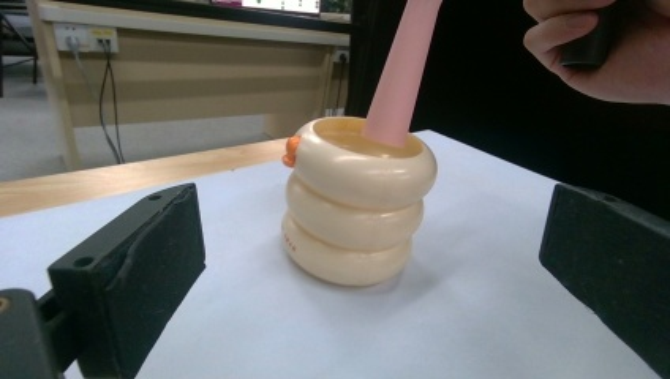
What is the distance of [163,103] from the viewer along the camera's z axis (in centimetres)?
140.5

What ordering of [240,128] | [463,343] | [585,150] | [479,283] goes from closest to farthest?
[463,343], [479,283], [585,150], [240,128]

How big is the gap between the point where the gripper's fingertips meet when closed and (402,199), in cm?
10.5

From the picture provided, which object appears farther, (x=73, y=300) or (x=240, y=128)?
(x=240, y=128)

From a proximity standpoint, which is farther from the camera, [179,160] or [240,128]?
[240,128]

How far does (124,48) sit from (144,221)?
4.815 ft

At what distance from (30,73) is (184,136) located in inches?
70.70

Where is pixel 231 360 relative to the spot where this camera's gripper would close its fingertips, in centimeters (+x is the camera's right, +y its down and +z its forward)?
(-6.6, 9.0, 7.3)

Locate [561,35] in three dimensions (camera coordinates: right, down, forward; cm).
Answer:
(13.8, -9.4, 20.7)

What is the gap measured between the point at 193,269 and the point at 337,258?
0.15 m

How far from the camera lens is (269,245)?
275 millimetres

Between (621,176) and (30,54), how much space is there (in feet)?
11.05

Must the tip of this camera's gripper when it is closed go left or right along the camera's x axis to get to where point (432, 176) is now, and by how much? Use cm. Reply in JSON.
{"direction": "right", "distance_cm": 5.4}

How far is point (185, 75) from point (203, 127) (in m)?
0.87

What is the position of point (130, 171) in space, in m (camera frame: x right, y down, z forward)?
(-0.222, -0.020, 0.370)

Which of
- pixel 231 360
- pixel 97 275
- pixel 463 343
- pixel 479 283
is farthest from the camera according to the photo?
pixel 479 283

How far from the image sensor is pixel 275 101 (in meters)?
1.76

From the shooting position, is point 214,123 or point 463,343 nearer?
point 463,343

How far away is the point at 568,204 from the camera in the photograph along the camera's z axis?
0.283 ft

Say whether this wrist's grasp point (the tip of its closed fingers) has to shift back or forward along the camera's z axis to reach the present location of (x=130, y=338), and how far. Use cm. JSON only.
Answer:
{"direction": "back", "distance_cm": 4.9}

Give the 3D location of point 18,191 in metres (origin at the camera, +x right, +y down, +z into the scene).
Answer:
(-0.288, 0.002, 0.309)

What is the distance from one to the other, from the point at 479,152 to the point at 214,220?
17.47 inches

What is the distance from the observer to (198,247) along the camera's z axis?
8.9cm

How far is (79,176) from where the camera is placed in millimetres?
348

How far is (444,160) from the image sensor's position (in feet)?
1.67

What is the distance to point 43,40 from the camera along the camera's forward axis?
114.2 centimetres

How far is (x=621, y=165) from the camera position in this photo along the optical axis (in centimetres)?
84.9
